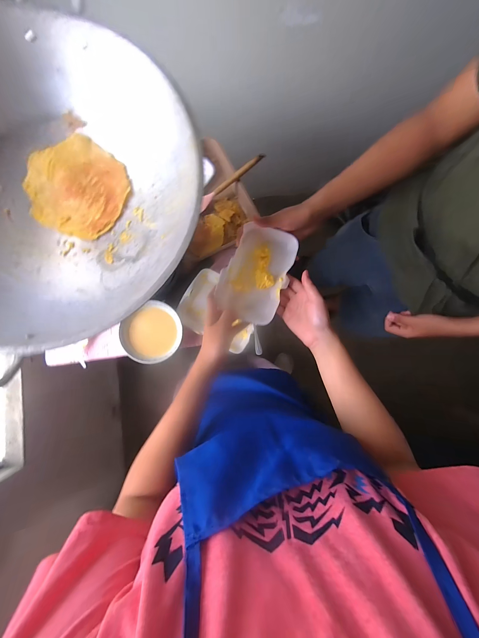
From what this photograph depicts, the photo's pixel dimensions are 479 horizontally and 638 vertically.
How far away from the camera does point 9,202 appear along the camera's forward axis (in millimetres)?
408

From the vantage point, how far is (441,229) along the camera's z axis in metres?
0.441

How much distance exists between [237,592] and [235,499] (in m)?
0.057

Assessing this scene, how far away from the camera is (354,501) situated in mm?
214

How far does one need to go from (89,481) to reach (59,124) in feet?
3.765

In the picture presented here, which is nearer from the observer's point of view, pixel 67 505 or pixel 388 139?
pixel 388 139

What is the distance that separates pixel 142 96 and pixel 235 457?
49.5 cm

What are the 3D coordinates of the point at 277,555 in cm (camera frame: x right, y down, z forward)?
(2.9, 17.9, 18.4)

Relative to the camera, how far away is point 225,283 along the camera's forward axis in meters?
0.453

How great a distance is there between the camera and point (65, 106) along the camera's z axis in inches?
15.58

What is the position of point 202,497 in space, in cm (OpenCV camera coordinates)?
(-3.4, 16.4, 22.5)

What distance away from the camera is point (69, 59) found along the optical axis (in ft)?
1.162

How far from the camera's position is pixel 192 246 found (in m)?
0.769

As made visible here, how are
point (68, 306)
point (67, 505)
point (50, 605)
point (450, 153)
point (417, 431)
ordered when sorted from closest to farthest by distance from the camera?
point (50, 605) < point (68, 306) < point (450, 153) < point (67, 505) < point (417, 431)

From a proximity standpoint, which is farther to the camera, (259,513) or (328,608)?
(259,513)

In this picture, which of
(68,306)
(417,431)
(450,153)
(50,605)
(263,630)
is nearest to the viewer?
(263,630)

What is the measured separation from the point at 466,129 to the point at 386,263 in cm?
27.2

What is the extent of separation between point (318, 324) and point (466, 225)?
11.27 inches

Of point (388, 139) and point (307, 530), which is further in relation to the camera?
point (388, 139)

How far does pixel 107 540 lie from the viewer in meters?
0.247

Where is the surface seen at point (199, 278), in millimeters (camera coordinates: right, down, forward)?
(-122, -121, 735)

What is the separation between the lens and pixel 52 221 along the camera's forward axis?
0.415 m

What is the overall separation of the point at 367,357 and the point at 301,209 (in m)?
1.556
